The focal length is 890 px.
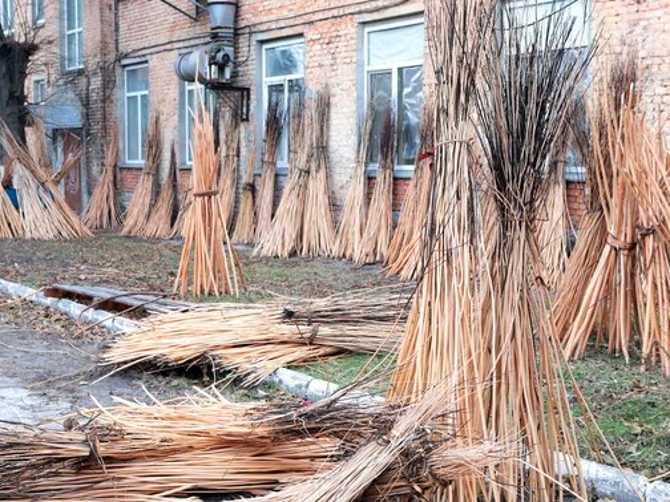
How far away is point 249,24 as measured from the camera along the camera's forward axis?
14.8m

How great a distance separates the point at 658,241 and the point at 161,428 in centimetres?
327

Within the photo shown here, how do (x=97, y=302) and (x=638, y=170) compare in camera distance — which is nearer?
(x=638, y=170)

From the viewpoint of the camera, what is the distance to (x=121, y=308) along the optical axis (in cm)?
767

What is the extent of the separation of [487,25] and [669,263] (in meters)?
2.78

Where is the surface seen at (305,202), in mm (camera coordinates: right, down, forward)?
(-419, -679, 12501)

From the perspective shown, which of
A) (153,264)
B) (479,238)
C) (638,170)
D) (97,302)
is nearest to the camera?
(479,238)

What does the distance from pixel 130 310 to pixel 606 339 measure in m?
3.55

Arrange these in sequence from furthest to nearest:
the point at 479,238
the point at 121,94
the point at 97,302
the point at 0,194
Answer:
the point at 121,94 > the point at 0,194 > the point at 97,302 > the point at 479,238

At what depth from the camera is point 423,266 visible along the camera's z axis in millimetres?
3370

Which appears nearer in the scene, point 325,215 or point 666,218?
point 666,218

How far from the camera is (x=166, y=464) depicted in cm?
346

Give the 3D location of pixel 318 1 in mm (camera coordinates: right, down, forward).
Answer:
(-249, -3730, 13359)

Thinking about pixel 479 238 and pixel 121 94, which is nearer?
pixel 479 238

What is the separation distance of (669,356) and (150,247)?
9.32 metres

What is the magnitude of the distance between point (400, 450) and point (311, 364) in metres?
2.83

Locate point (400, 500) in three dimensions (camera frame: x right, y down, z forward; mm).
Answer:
(220, 835, 3001)

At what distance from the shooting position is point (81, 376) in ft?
19.5

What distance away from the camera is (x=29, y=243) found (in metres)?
13.5

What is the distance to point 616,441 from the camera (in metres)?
4.10

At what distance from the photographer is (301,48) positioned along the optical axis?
14006mm

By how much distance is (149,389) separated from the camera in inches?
221

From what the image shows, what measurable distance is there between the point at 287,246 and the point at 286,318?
6304mm
